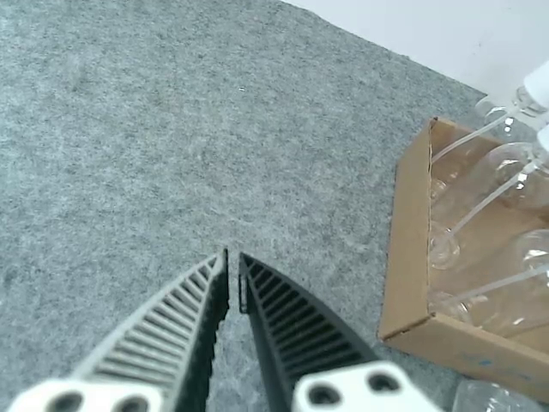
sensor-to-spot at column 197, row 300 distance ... 0.112 m.
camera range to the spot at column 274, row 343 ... 0.097 m.
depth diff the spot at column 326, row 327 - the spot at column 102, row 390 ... 0.026 m.
